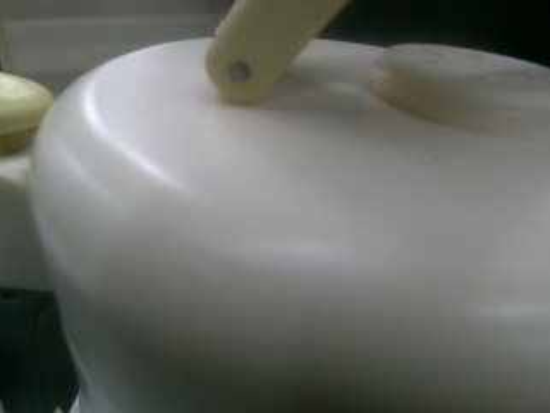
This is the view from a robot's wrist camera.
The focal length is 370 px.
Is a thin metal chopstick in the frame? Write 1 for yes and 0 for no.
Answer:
0
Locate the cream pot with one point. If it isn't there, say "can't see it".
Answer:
<318, 258>
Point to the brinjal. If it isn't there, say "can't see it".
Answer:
can't see it
